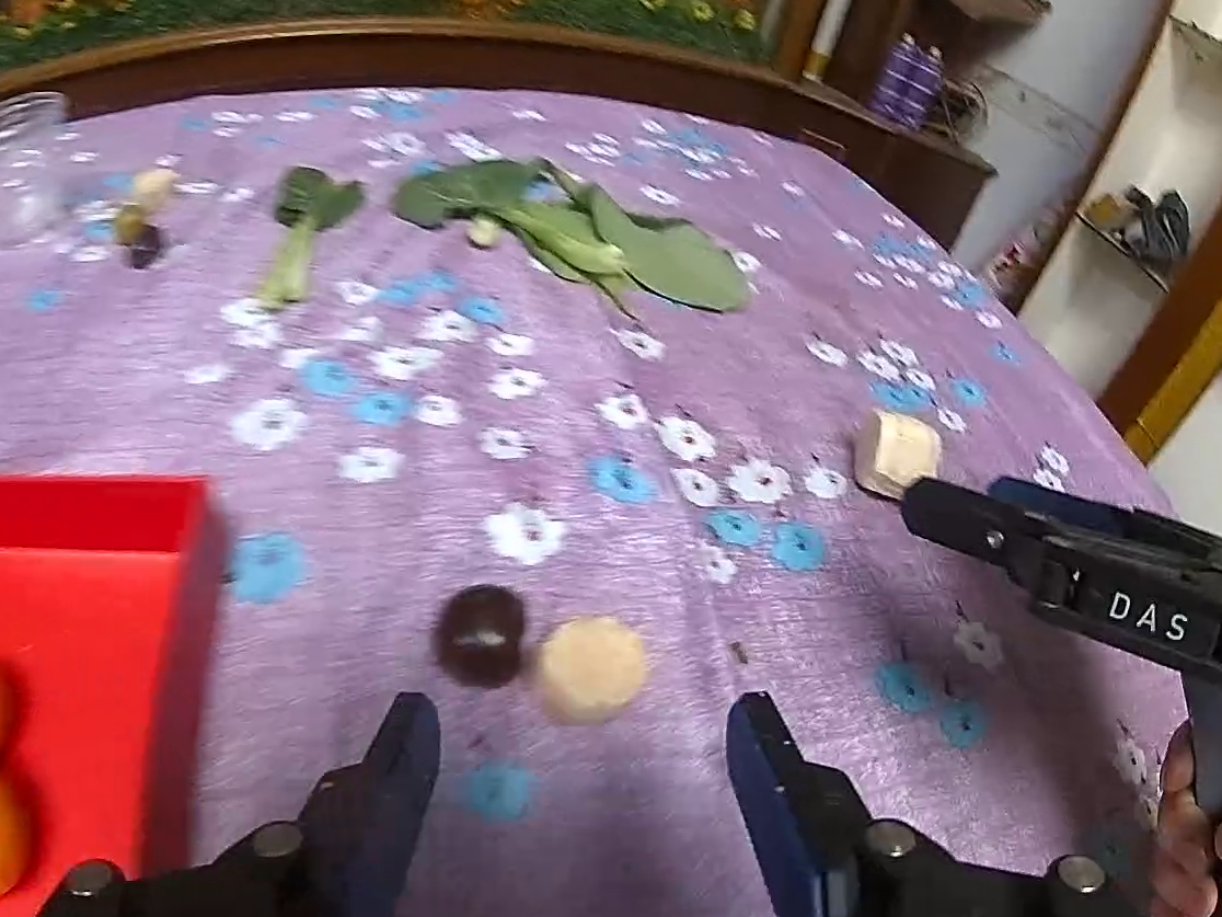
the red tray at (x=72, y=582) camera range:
6.6 in
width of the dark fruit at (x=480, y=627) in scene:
0.9 in
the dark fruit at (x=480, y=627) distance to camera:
6.8 in
